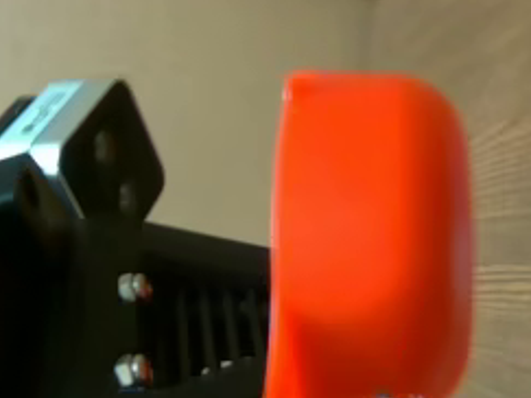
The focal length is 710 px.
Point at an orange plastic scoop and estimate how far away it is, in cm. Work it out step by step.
Location: (374, 224)
Edges: (272, 326), (468, 343)
Size in pixels = sqrt((468 - 272)^2 + (343 - 326)^2) = 197 px
True size: about 2.9 cm
Distance = focal length * true size / size in pixels = 710 * 2.9 / 197 = 10.5 cm
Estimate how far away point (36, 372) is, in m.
0.121
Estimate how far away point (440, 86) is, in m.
0.721
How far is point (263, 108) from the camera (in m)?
0.885
